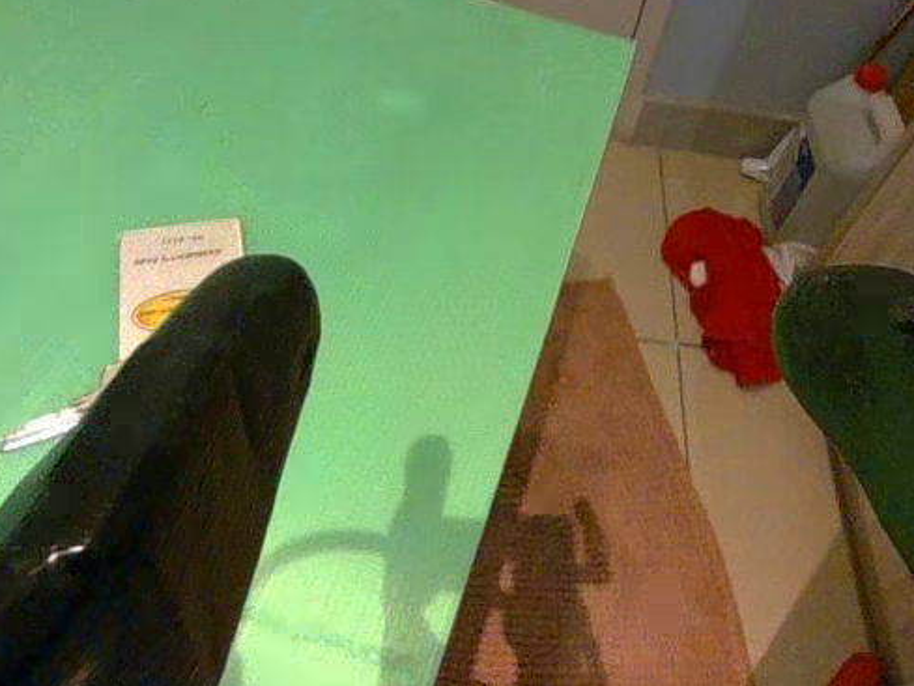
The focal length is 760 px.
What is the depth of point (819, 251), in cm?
92.3
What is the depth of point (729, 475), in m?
0.854
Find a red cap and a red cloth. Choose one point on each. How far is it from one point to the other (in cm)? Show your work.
Red cap: at (870, 77), depth ≈ 90.5 cm
Red cloth: at (733, 305), depth ≈ 94.2 cm
Offset in the image plane ≈ 31.6 cm
Depth offset = 94.2 - 90.5 = 3.7 cm
Total distance = √(offset in the image plane² + depth offset²) = √(31.6² + 3.7²) = 31.8 cm
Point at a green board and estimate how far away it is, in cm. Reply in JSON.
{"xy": [400, 133], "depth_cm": 39.9}
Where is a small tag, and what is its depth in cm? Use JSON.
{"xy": [169, 262], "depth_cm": 32.3}
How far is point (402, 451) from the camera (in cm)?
28.2
